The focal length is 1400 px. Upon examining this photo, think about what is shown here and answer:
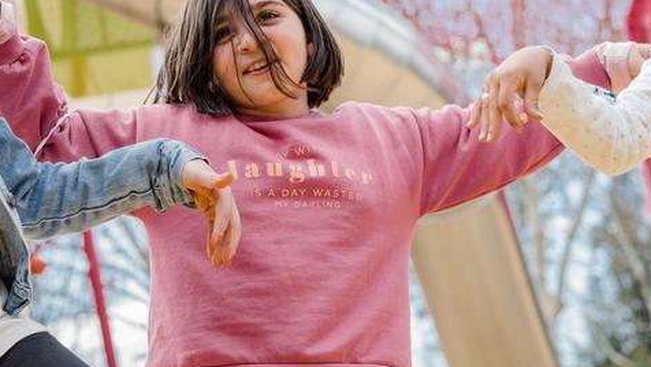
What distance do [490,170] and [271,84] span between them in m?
0.43

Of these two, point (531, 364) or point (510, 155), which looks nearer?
point (510, 155)

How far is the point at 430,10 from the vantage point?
6105 mm

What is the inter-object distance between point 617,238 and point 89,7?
9245 mm

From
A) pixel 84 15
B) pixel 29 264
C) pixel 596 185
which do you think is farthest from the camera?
pixel 596 185

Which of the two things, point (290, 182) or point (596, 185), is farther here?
point (596, 185)

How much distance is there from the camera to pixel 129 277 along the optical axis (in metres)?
11.0

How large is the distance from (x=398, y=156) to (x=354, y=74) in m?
2.77

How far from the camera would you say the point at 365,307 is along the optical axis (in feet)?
7.53

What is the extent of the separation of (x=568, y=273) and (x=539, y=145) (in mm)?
11643

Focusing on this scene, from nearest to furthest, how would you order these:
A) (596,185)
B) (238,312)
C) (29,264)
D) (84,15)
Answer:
1. (29,264)
2. (238,312)
3. (84,15)
4. (596,185)

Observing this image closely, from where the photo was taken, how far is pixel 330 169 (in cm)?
236

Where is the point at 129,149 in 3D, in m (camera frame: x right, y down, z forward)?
(-0.27, -0.05, 1.95)

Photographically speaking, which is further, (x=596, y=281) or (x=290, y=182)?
(x=596, y=281)

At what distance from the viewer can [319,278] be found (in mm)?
2260

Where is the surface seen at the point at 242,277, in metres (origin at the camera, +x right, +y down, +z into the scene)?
(-0.13, 0.15, 2.25)

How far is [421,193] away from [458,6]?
3.68m

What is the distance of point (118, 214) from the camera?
194cm

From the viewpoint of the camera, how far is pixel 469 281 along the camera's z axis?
5.84 m

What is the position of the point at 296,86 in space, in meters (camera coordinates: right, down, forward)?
(-0.05, -0.17, 2.45)

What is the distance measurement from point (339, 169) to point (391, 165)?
0.12 meters

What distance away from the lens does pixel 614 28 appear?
231 inches

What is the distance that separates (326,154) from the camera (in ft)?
7.81
